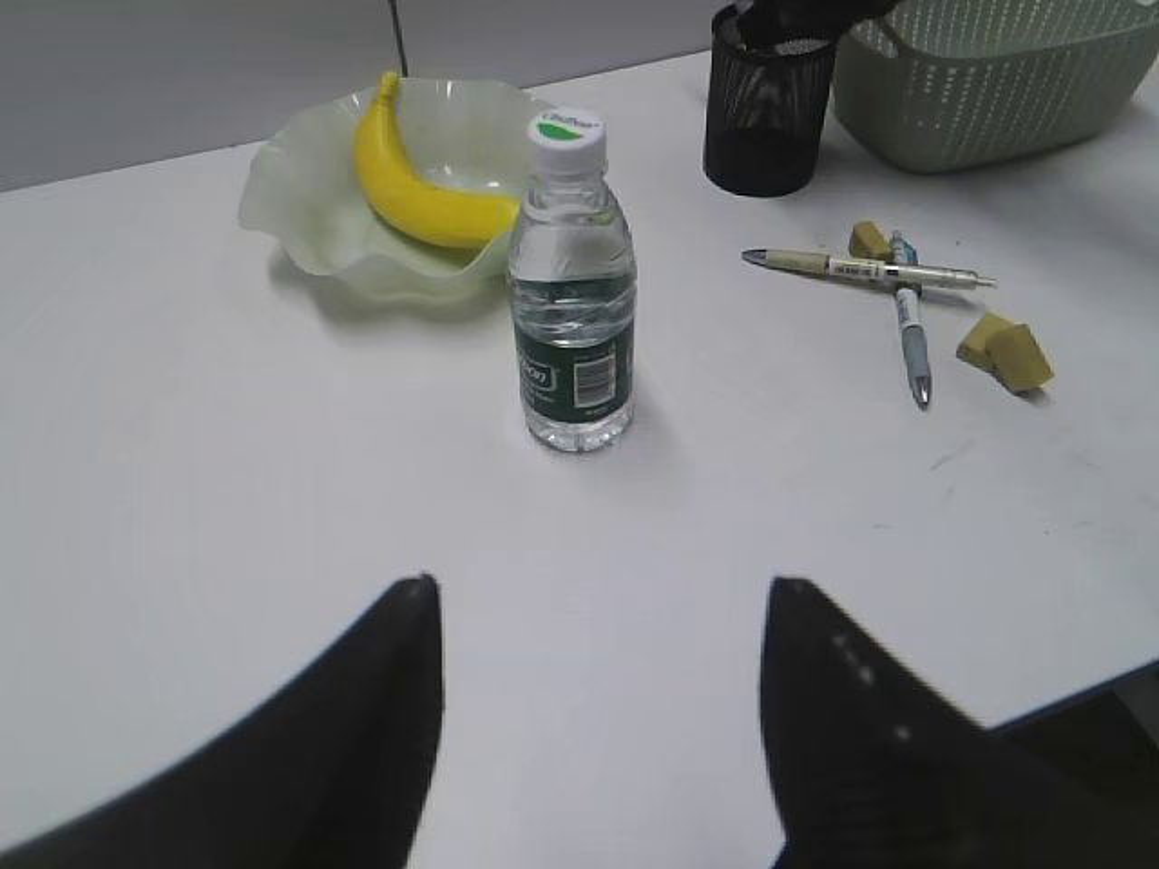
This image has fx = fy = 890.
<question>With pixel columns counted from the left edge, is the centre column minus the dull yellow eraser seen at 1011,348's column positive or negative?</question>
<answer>negative</answer>
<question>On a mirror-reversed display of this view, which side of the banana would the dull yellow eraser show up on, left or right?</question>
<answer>left</answer>
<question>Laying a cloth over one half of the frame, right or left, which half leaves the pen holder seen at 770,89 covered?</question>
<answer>right</answer>
